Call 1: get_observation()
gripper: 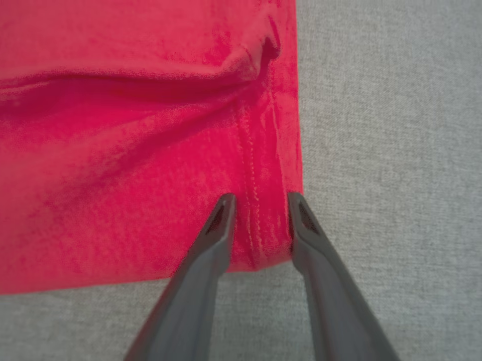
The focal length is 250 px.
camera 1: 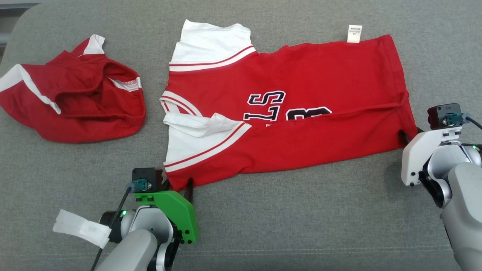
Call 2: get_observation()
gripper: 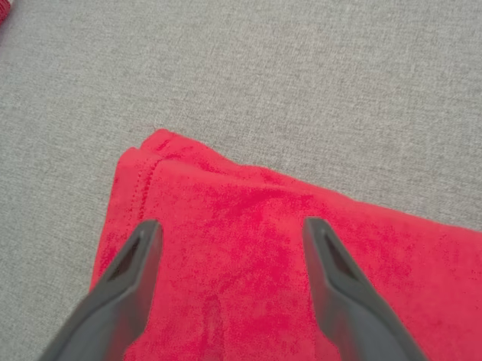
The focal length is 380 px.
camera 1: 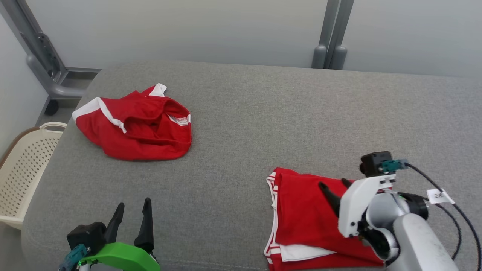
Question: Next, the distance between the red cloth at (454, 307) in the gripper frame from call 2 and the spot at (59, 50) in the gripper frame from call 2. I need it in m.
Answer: Approximately 0.291m.

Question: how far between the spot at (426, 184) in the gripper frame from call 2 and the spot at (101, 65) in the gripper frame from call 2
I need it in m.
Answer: About 0.216m, straight-line.

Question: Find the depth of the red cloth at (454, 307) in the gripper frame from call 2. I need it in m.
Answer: The red cloth at (454, 307) in the gripper frame from call 2 sits about 0.136m away.

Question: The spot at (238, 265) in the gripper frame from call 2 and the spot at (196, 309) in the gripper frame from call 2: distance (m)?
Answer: My estimate is 0.025m.

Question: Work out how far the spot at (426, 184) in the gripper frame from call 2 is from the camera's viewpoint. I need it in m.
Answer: Somewhere near 0.183m.

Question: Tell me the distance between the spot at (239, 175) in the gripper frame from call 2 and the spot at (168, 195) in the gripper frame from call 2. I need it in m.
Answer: It comes to 0.040m.

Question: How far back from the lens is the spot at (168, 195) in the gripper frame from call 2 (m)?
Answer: Looks like 0.167m.

